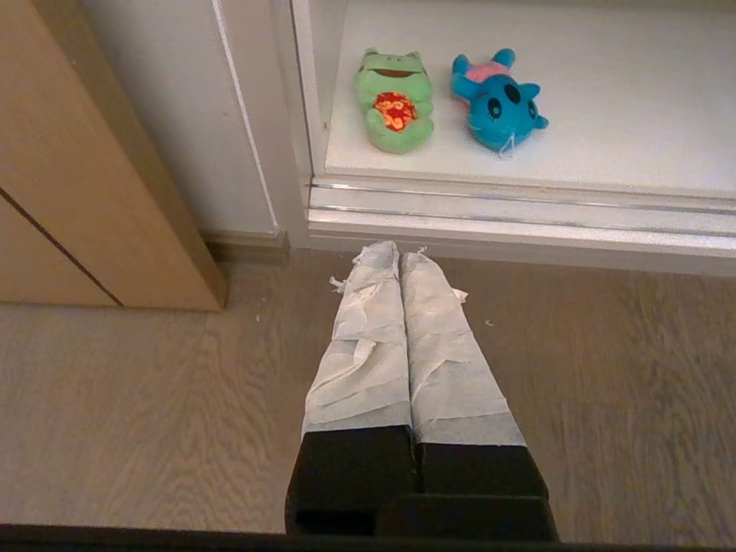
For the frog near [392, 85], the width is 4.6 inches.
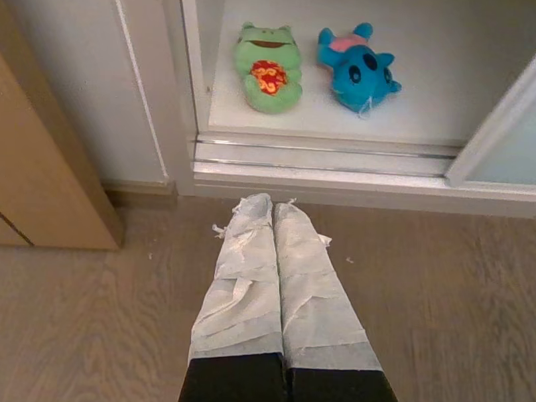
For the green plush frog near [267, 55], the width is 4.6 inches.
